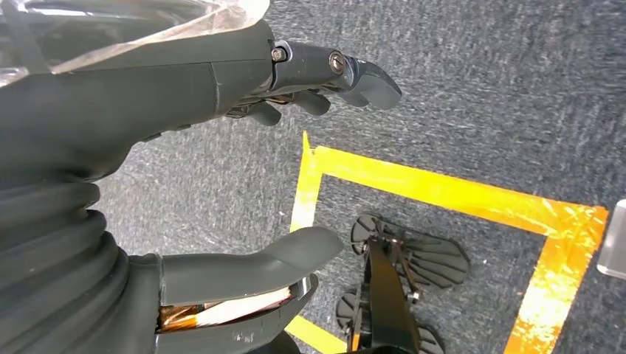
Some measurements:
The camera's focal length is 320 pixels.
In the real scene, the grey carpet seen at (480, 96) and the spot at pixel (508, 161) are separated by 0.11 m, point to point.
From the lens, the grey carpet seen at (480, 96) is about 0.49 m away.
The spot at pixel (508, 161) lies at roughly 0.48 m from the camera.
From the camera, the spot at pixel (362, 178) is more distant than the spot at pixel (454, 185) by 0.08 m.
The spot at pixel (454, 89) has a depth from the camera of 0.51 m.
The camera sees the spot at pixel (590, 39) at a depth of 0.42 m.
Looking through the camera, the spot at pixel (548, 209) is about 0.46 m away.
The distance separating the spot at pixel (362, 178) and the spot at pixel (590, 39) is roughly 0.38 m.
